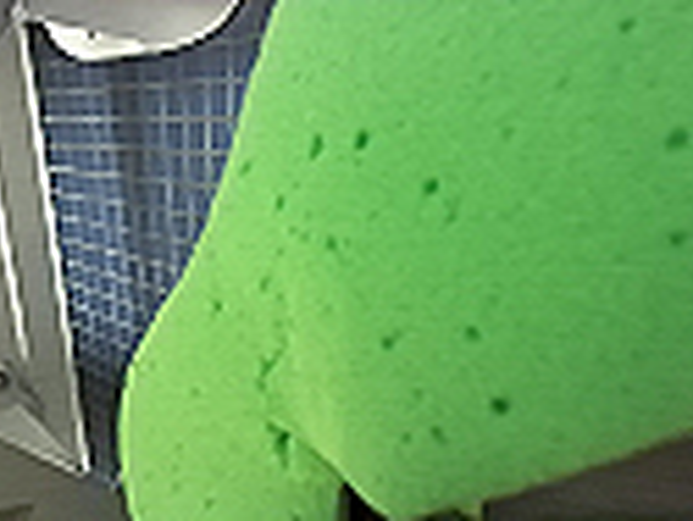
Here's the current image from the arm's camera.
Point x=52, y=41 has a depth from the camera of 0.860 metres.
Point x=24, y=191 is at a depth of 0.946 metres.
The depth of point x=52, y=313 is 1.036 metres.
